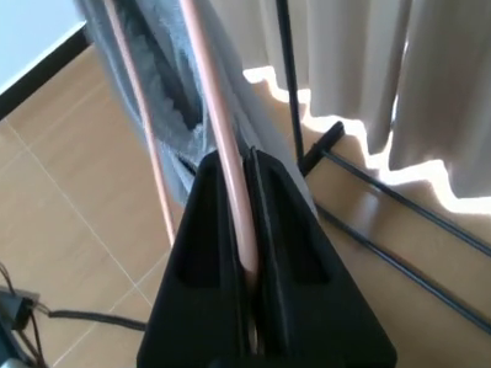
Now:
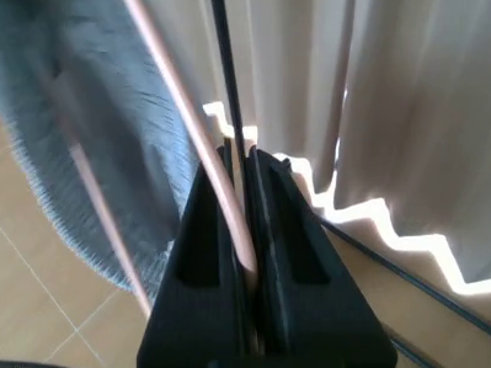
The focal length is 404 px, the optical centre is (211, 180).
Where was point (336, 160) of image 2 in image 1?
[393, 120]
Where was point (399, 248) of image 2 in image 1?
[457, 210]
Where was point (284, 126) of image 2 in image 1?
[339, 86]
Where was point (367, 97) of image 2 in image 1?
[429, 49]
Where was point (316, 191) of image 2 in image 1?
[371, 152]
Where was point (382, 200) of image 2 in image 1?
[440, 161]
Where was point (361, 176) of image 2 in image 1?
[418, 138]
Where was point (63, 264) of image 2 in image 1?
[121, 224]
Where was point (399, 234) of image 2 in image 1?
[458, 196]
